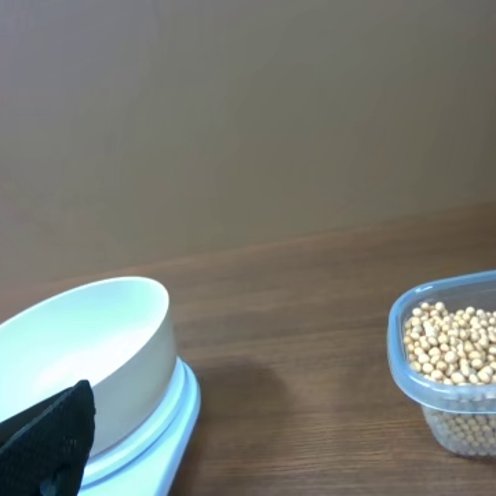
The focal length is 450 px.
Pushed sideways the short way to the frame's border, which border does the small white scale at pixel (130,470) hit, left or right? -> left
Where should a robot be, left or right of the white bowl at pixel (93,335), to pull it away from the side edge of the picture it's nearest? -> right
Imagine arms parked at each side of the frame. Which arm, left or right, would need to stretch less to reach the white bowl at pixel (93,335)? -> left
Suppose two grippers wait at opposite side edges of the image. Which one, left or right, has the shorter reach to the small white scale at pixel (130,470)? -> left
